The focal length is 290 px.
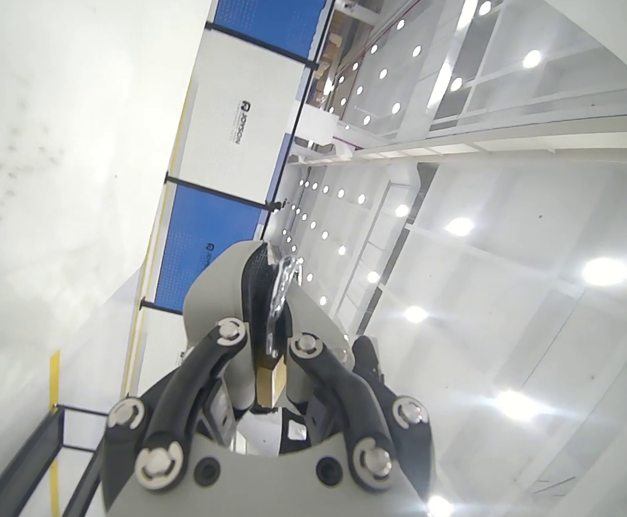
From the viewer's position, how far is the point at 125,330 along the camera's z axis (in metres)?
2.88

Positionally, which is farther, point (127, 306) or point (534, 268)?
point (534, 268)

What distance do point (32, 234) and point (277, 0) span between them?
3273mm

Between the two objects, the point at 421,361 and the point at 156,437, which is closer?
the point at 156,437

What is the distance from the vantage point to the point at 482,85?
5.09m

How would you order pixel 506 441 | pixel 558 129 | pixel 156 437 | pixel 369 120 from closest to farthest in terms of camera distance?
pixel 156 437
pixel 558 129
pixel 506 441
pixel 369 120

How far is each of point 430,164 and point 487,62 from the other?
1.85 metres

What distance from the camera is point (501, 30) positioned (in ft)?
15.93

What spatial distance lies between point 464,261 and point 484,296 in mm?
676

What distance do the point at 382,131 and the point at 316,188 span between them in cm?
231.4

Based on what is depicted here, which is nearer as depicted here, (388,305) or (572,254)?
(572,254)

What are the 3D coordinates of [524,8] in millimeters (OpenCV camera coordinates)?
(3265, -3852, 4553)

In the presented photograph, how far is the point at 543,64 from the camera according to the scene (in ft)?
14.08

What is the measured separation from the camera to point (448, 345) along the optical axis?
5.10 meters

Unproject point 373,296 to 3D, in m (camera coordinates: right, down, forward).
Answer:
(1.343, 0.855, 6.652)

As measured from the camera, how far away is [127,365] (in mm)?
3274

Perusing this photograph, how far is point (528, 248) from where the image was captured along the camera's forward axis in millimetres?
4496

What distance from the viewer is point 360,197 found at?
7.42m

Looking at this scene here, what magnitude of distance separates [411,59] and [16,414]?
26.439ft

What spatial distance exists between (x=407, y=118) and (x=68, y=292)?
6855mm

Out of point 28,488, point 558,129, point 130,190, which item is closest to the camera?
point 130,190

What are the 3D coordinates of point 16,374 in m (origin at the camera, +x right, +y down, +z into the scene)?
(-0.281, 0.110, 0.223)

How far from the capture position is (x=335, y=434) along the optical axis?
7.5 cm
